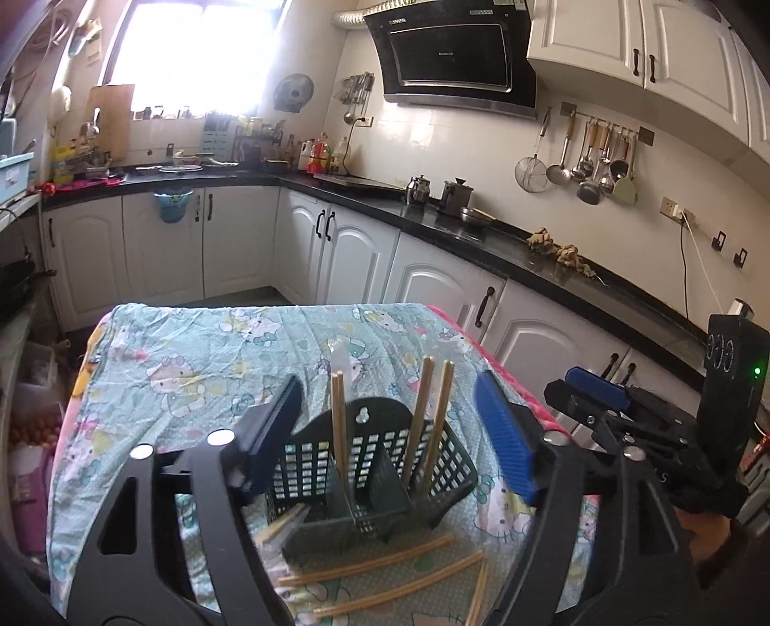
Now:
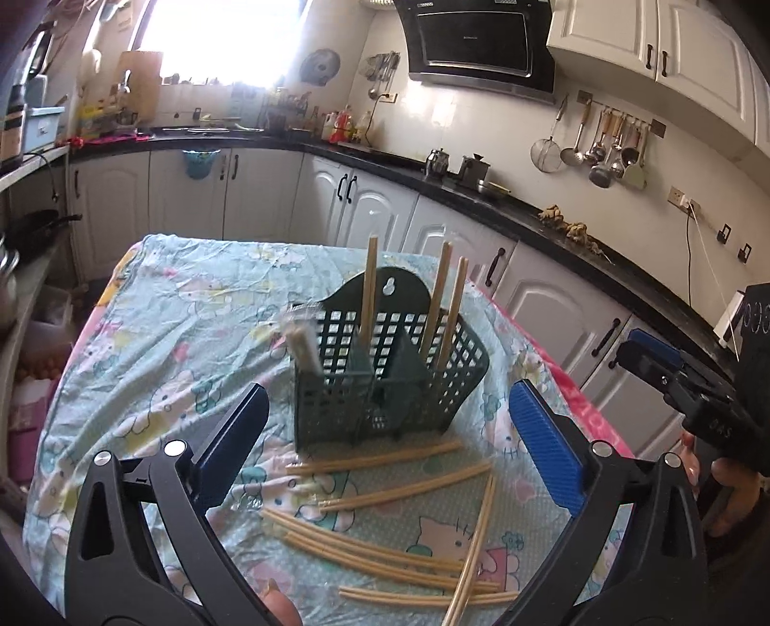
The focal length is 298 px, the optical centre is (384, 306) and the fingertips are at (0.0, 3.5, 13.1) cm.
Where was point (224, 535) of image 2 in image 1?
out of view
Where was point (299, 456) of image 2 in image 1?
[289, 568]
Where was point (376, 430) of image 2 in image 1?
[364, 535]
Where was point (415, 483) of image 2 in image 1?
[406, 583]
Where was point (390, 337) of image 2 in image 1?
[369, 454]
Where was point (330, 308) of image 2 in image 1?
[300, 442]
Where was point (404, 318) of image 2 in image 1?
[383, 436]
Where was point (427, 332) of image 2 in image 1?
[410, 446]
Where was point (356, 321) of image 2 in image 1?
[330, 451]
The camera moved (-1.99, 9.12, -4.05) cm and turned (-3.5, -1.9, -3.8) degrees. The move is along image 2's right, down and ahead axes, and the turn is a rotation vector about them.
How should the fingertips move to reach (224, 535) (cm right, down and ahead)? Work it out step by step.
Match in image 1: out of view, so can't triangulate
Depth ≈ 15.9 cm
Right of the camera ≈ -12.8 cm
Down from the camera ≈ 18.4 cm
From the fingertips = (right, down, depth) - fingertips = (-12.8, 18.4, 15.9) - (0.0, 3.5, 13.1) = (-12.8, 14.9, 2.8) cm
Between the fingers? no
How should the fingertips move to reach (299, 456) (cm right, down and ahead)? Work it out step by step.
Match in image 1: (289, 568)
Lens distortion: too large to triangulate
Depth ≈ 25.1 cm
Right of the camera ≈ -8.2 cm
Down from the camera ≈ 14.4 cm
From the fingertips = (right, down, depth) - fingertips = (-8.2, 14.4, 25.1) - (0.0, 3.5, 13.1) = (-8.2, 10.9, 12.0) cm
Between the fingers? no
